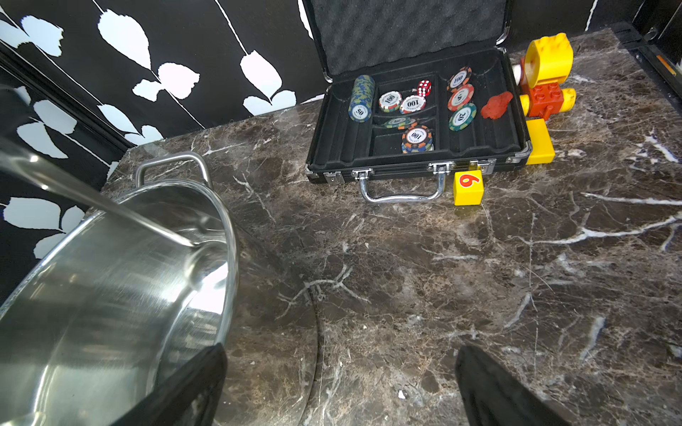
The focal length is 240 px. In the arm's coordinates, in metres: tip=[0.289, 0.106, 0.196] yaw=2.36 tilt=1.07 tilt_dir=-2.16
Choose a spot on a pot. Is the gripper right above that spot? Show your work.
Pot: pixel (110, 295)
Spot straight below the gripper: (398, 374)
Gap right in the image ≈ -0.294 m
Gap up in the image ≈ 0.066 m
Image right, in the arm's axes = (cos(yaw), sin(yaw)) = (cos(2.36), sin(2.36)) = (-0.710, 0.704)
Image up, in the arm's axes = (-sin(yaw), cos(yaw)) = (-0.704, -0.710)
Move = gap right × image right + gap up × image up = -0.294 × (-0.710, 0.704) + 0.066 × (-0.704, -0.710) = (0.162, -0.254) m
Goal = tip + move = (0.289, 0.106) + (0.162, -0.254) = (0.451, -0.148) m
Distance to move = √(0.162² + (-0.254)²) = 0.301 m
Lined up (within 0.02 m)? 0.301 ≥ 0.02, so no
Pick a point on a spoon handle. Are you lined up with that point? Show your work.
Spoon handle: pixel (110, 210)
Spot straight below the gripper: (398, 374)
Gap right in the image ≈ -0.230 m
Gap up in the image ≈ 0.117 m
Image right, in the arm's axes = (cos(yaw), sin(yaw)) = (cos(2.36), sin(2.36)) = (-0.710, 0.704)
Image up, in the arm's axes = (-sin(yaw), cos(yaw)) = (-0.704, -0.710)
Move = gap right × image right + gap up × image up = -0.230 × (-0.710, 0.704) + 0.117 × (-0.704, -0.710) = (0.081, -0.245) m
Goal = tip + move = (0.289, 0.106) + (0.081, -0.245) = (0.370, -0.139) m
Distance to move = √(0.081² + (-0.245)²) = 0.258 m
Lined up (within 0.02 m)? 0.258 ≥ 0.02, so no
